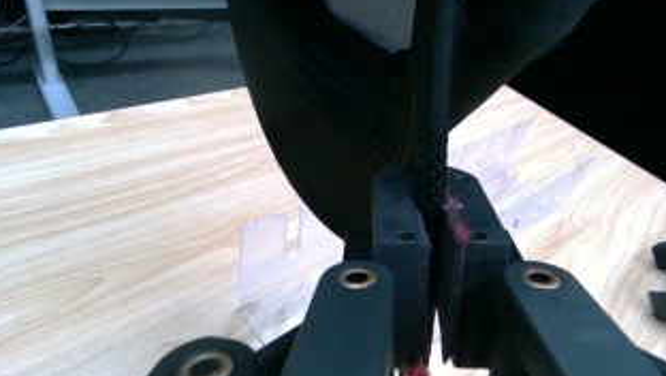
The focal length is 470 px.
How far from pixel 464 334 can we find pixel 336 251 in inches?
9.18

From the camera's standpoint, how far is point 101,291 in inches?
11.18

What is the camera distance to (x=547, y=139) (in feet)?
1.681

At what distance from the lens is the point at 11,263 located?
0.290 meters

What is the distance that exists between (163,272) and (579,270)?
12.18 inches

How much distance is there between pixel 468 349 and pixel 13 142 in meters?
0.395

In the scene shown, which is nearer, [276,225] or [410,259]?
[410,259]

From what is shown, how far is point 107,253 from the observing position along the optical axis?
1.001 feet

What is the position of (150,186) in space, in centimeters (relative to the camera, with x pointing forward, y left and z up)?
(35.6, 13.4, 0.1)

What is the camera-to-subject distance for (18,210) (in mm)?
321

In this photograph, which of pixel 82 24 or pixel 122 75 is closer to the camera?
pixel 122 75

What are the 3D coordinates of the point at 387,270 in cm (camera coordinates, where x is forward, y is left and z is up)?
(7.3, -0.9, -1.3)

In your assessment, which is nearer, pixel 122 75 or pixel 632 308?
pixel 632 308

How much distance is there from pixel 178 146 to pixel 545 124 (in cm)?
41.3

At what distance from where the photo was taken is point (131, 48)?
1.843 metres

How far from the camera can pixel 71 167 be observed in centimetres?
35.9

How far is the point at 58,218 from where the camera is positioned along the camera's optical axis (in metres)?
0.320

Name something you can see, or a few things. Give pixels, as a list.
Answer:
- clear plastic stand (276,265)
- cap (329,105)
